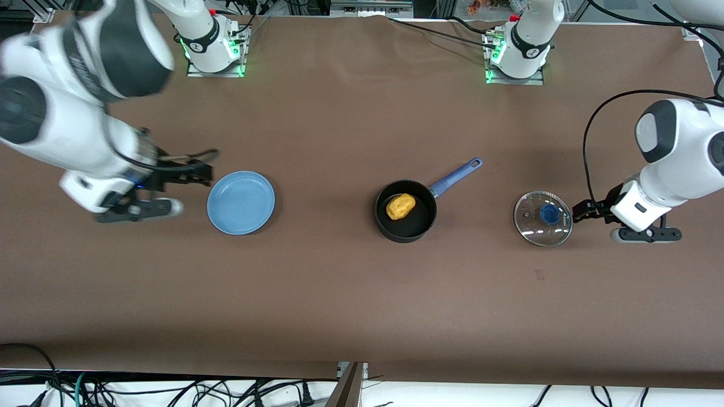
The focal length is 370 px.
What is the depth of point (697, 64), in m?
1.28
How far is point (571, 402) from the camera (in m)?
0.94
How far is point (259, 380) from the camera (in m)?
0.95
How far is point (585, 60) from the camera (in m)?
1.28
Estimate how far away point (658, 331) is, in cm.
99.1
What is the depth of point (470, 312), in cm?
100.8
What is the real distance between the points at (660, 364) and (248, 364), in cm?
108.1
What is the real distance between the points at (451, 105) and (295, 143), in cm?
52.4
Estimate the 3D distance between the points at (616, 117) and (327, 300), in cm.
109.8
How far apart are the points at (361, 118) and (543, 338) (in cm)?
82.9
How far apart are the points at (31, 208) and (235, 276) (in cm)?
66.1
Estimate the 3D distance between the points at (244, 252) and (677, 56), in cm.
160.2
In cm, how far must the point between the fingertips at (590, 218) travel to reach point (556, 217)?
15.8
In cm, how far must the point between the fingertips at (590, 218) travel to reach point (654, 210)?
22.3
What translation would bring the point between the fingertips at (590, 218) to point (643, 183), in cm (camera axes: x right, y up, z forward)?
-4.1, 7.1, -22.0
